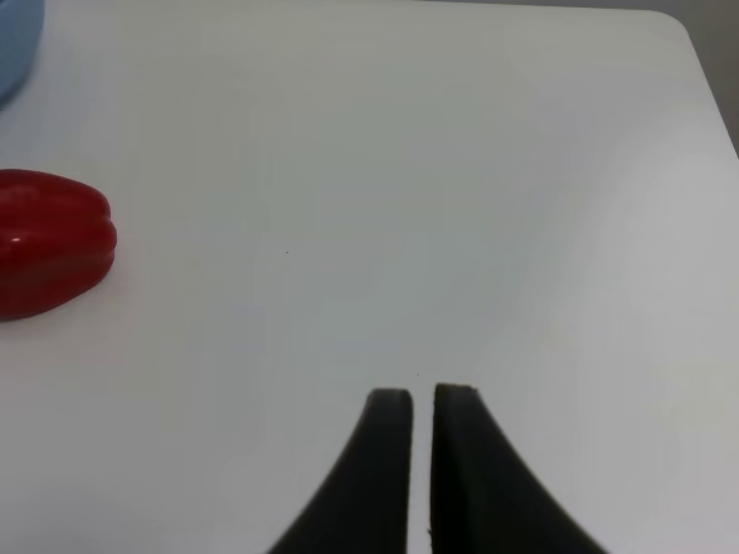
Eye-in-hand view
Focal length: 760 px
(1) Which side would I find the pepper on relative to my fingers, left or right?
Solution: left
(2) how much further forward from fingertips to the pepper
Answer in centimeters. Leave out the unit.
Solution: 27.0
